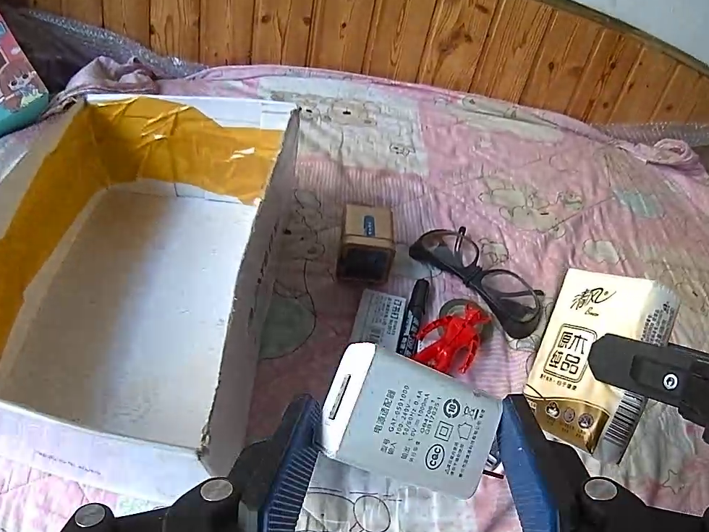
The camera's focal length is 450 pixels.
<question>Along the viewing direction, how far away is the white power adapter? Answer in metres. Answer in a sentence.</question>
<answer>Its depth is about 0.104 metres.</answer>
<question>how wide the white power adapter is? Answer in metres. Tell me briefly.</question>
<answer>Close to 0.029 metres.</answer>
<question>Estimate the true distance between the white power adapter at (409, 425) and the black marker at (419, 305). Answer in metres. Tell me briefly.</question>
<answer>Roughly 0.282 metres in a straight line.</answer>
